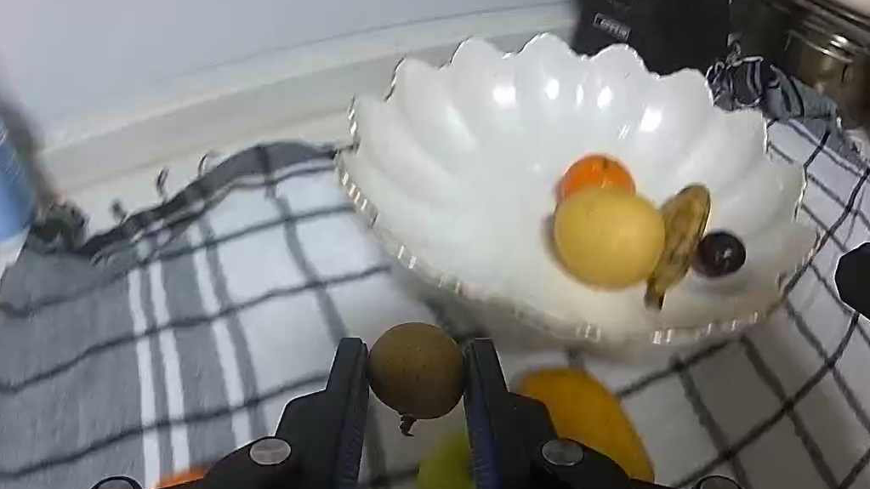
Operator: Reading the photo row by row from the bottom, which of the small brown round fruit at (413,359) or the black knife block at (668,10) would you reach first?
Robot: The small brown round fruit.
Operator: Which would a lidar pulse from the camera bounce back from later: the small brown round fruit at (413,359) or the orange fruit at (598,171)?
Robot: The orange fruit.
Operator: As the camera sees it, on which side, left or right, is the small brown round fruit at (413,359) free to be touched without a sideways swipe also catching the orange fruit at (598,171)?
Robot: Left.
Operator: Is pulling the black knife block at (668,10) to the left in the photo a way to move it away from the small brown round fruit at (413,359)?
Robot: No.
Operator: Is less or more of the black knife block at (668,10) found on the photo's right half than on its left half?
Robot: More.
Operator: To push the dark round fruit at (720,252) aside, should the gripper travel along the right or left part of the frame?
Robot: Right.
